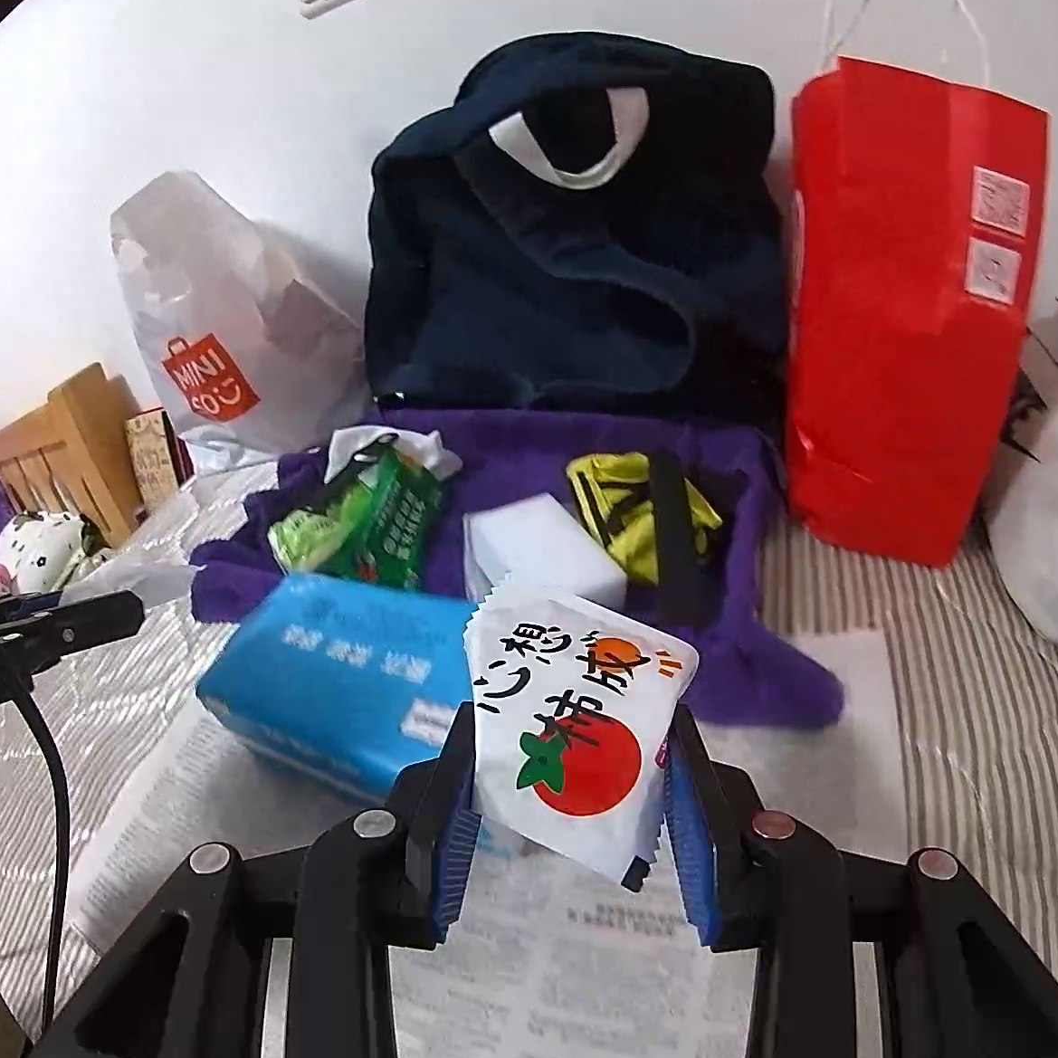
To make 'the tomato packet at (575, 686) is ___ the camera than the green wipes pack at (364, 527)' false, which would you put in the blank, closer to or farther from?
farther from

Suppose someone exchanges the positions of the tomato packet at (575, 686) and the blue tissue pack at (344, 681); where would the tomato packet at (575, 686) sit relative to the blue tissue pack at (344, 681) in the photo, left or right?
left

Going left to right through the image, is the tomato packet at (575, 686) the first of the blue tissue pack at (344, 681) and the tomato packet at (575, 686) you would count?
no

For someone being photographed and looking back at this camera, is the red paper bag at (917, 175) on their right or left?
left

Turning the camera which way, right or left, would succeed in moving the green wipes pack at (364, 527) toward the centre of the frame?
left

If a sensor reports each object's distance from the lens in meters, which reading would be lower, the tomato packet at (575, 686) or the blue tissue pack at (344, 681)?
the tomato packet

